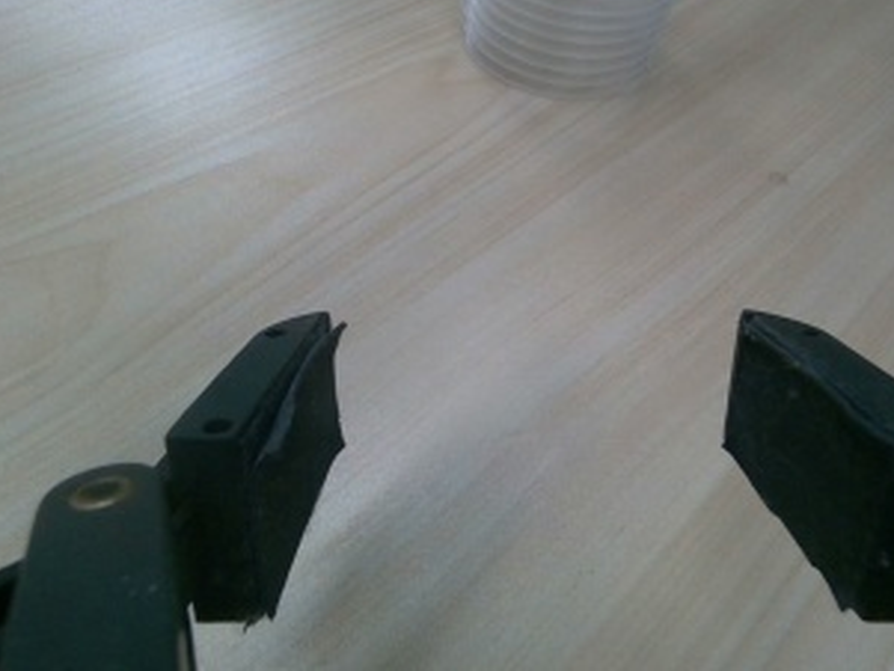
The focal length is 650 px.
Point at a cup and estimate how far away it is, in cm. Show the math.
Pixel: (568, 16)
Opposite edges: (464, 28), (660, 28)
Apparent span = 660 - 464 = 196 px
Physical span ~ 6.3 cm
Depth = focal length * physical span / apparent span = 650 * 6.3 / 196 = 20.9 cm
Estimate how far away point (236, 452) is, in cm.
6.7
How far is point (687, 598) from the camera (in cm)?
13.0
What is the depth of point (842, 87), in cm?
23.4
